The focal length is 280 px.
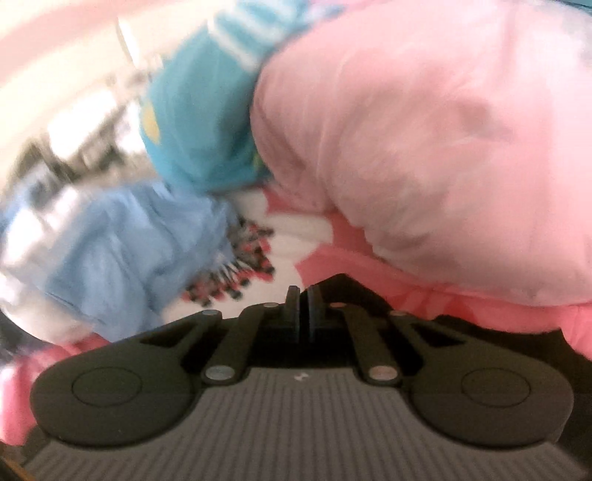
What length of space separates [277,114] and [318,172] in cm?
5.4

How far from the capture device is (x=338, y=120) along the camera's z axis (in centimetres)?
16.0

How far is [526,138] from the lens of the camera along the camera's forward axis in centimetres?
9.0

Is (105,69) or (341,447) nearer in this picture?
(341,447)

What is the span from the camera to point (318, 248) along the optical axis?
0.873 feet

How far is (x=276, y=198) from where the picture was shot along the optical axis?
32.3 centimetres

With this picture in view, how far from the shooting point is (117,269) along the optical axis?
0.861 ft

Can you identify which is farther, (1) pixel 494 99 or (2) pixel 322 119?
(2) pixel 322 119

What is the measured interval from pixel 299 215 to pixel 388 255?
0.122 meters

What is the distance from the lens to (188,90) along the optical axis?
0.765ft

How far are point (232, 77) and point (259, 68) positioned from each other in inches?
1.23

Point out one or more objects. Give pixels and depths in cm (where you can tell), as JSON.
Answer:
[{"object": "puffy pink quilt", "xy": [425, 147]}, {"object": "crumpled light blue garment", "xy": [122, 252], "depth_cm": 28.1}, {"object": "black garment", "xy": [499, 336]}]

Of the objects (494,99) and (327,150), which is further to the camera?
(327,150)

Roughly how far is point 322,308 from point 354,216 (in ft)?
0.375

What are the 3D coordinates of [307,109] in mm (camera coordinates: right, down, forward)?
(4, -81, 171)

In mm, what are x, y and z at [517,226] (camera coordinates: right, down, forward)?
(100, -2, 99)

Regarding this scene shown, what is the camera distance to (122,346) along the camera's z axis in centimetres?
6.1

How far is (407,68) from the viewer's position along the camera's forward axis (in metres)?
0.115
